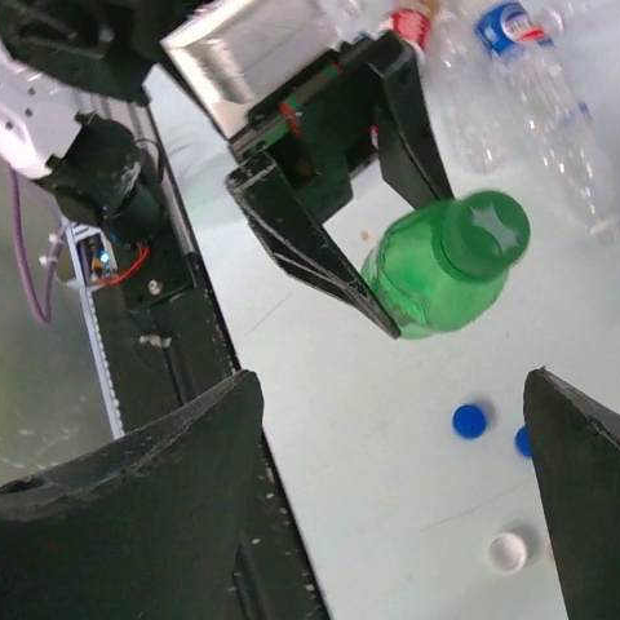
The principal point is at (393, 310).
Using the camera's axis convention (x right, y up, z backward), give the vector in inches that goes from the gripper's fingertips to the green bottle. [0.7, 1.4, -2.4]
